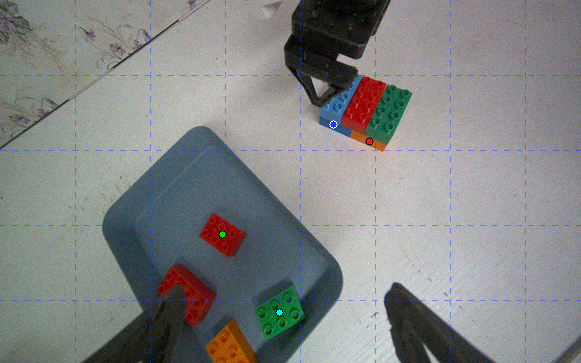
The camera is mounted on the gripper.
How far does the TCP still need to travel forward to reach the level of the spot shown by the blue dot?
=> about 22.1 cm
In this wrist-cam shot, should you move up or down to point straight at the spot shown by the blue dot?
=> up
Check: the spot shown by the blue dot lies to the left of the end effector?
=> nope
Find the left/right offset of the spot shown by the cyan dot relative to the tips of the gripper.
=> 0.8 cm to the left
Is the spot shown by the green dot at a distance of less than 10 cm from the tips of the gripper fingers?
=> nope
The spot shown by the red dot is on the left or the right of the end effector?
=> right
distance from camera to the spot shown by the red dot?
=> about 26.6 cm
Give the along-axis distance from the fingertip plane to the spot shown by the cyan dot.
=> about 7.2 cm
